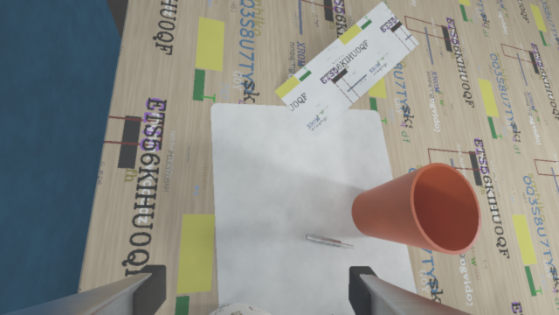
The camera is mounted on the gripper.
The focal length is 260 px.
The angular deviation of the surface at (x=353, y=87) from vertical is 76 degrees.
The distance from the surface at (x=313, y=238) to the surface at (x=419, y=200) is 12.6 centimeters.
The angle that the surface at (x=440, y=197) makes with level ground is 83 degrees.
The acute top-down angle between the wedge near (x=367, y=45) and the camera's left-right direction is 44 degrees.
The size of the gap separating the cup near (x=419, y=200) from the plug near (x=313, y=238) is 2.0 centimeters.
